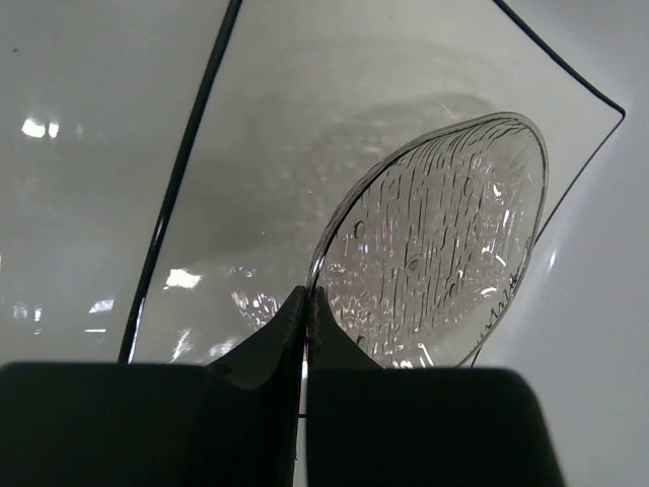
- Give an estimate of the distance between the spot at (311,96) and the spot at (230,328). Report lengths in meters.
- 0.106 m
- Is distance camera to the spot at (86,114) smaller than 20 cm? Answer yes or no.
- yes
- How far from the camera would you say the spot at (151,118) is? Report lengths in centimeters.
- 12.8 cm
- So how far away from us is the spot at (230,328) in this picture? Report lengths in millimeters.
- 182 mm
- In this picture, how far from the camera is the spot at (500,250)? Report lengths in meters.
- 0.202 m
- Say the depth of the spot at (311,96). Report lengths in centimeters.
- 14.7 cm
